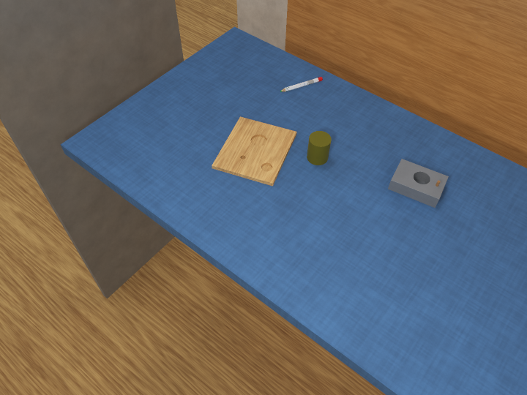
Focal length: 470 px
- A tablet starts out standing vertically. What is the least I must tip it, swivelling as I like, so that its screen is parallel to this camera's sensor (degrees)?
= 53
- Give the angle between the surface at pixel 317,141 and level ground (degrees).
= 1
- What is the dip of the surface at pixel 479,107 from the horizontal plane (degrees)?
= 90
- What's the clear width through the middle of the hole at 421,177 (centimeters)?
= 3
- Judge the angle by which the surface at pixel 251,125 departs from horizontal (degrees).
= 0
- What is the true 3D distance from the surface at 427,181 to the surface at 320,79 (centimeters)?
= 33
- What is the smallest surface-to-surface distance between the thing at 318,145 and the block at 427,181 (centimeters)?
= 12
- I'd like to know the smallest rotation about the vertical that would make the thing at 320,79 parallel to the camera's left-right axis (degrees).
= 25
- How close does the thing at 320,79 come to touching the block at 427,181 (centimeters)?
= 27
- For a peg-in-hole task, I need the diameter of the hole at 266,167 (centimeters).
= 2
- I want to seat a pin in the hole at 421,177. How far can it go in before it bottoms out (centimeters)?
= 2
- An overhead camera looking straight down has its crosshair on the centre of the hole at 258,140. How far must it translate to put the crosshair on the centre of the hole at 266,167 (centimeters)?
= 7
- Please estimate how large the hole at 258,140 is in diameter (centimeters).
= 3
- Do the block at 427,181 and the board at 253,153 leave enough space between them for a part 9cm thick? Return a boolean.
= True
